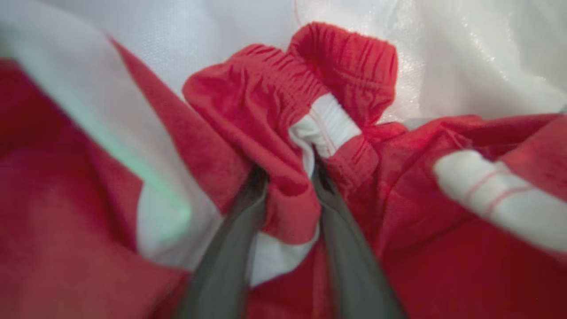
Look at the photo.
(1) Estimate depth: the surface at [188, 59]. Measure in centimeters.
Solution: 10.0
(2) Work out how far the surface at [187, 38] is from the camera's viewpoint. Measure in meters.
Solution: 0.099
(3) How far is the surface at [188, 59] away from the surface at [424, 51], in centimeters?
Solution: 11.2
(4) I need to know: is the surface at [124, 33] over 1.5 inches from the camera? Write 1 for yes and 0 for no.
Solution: 1
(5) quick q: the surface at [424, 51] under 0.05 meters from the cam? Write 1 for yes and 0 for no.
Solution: 0
